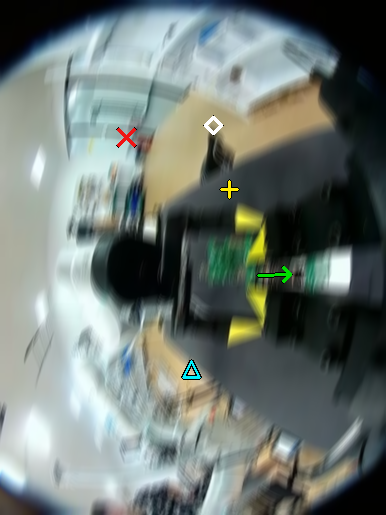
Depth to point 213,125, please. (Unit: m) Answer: 1.47m
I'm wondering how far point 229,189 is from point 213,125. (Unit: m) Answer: 1.83m
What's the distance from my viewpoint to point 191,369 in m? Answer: 2.18m
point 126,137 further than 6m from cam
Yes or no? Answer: No
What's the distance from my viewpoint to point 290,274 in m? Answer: 0.11m
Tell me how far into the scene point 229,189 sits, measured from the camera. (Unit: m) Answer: 0.40m
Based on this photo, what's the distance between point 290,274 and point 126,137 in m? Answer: 4.93m
